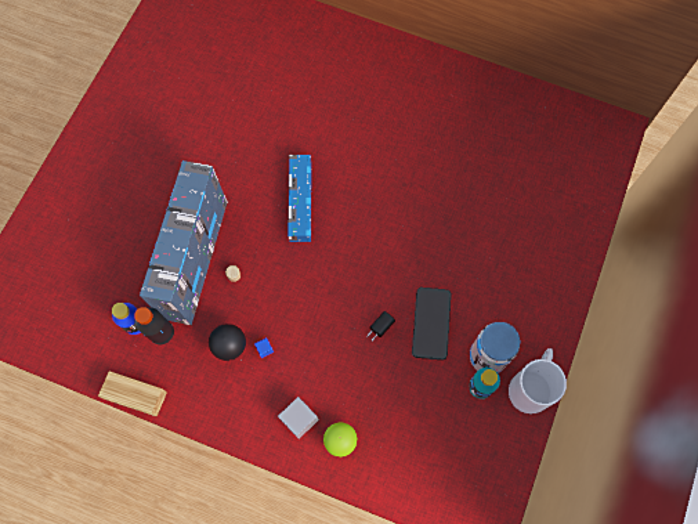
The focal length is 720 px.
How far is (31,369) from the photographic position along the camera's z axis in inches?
58.25

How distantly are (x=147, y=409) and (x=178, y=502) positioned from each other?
2.256ft

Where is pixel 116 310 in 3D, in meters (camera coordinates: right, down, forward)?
(-0.446, 0.093, 1.415)

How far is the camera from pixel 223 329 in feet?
4.690

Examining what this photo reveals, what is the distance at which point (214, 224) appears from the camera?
1.534m

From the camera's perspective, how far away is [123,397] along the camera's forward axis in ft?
4.653

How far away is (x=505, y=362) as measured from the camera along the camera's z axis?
1.348 meters

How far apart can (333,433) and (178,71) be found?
0.912 metres

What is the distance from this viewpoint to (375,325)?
1472 mm

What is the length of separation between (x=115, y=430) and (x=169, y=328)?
0.741 m

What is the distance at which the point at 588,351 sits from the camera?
67.52 inches

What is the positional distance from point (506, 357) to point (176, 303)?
62.7 centimetres

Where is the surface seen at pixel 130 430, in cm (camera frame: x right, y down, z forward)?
(-61.2, 47.3, 205.1)

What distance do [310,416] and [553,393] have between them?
482 millimetres

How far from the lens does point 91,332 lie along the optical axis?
150.4 centimetres

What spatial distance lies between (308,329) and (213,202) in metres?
0.323

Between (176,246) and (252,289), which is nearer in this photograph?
(176,246)

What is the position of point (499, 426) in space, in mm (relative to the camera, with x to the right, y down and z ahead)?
(301, 328, 1424)

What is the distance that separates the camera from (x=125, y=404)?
4.638 feet
